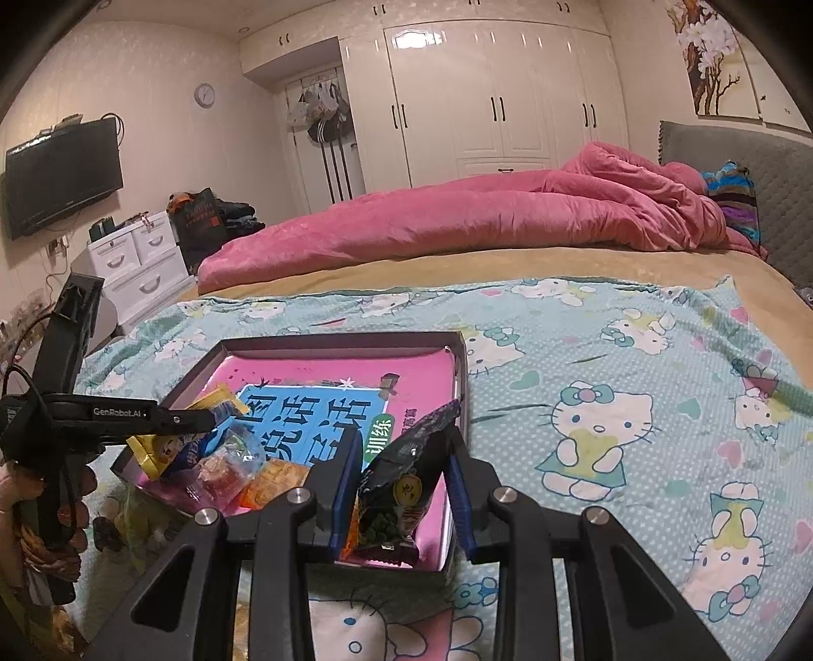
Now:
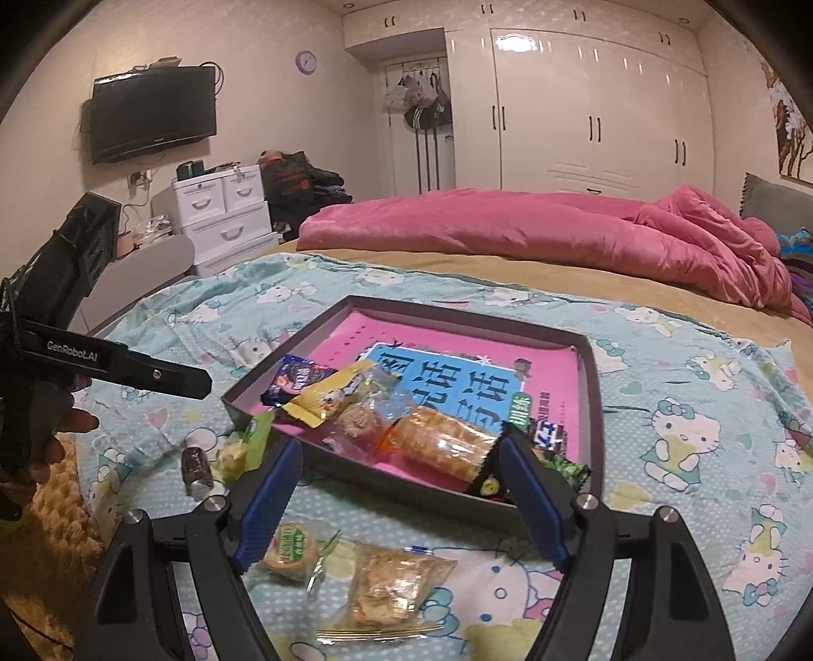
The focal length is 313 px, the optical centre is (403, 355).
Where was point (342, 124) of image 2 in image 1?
[247, 152]
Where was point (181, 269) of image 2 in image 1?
[107, 331]
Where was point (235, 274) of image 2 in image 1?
[137, 334]
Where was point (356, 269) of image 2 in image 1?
[244, 306]
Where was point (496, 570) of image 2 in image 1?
[350, 622]
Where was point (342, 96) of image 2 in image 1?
[244, 124]
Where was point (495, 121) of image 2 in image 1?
[396, 121]
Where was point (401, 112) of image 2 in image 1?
[304, 128]
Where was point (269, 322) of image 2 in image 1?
[161, 380]
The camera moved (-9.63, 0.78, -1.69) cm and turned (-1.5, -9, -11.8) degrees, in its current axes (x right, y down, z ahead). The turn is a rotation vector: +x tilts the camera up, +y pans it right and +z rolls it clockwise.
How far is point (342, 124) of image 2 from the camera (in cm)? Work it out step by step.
Match in image 1: (247, 152)
Lens distortion: too large to triangulate
Estimated depth ≈ 225.8 cm
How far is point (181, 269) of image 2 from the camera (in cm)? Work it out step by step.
Match in image 1: (107, 331)
Lens distortion: too large to triangulate
Estimated depth ≈ 107.4 cm
